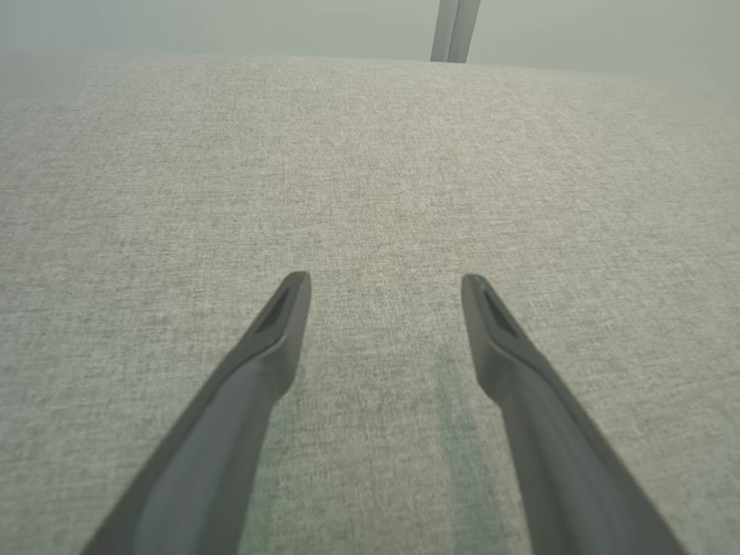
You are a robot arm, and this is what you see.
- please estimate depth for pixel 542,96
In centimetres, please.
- 27 centimetres or so.
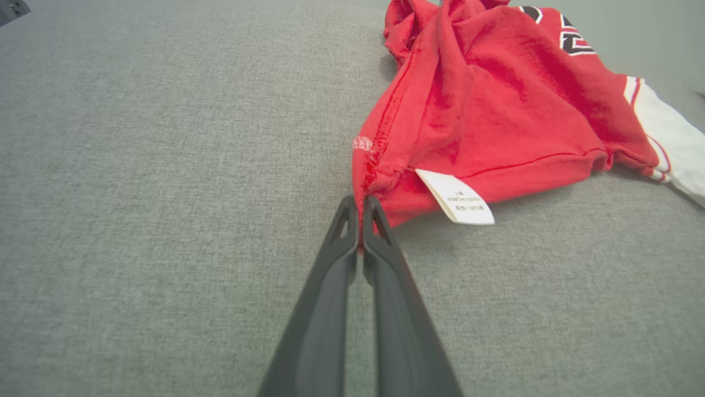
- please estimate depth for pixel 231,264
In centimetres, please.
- 12 centimetres or so.
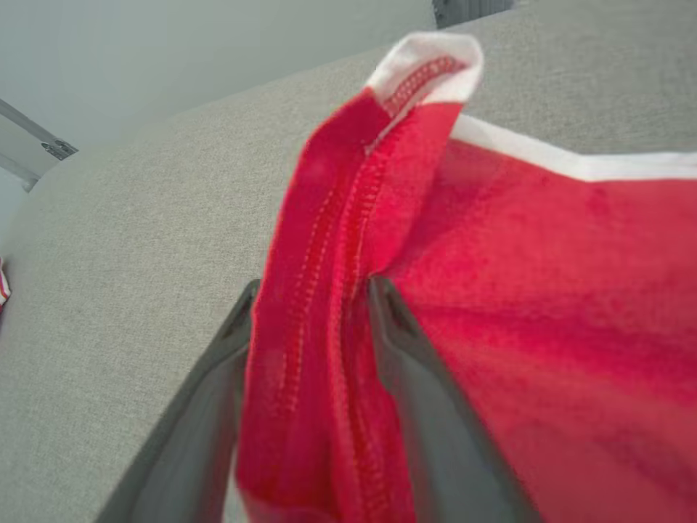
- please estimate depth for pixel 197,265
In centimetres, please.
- 24 centimetres or so.
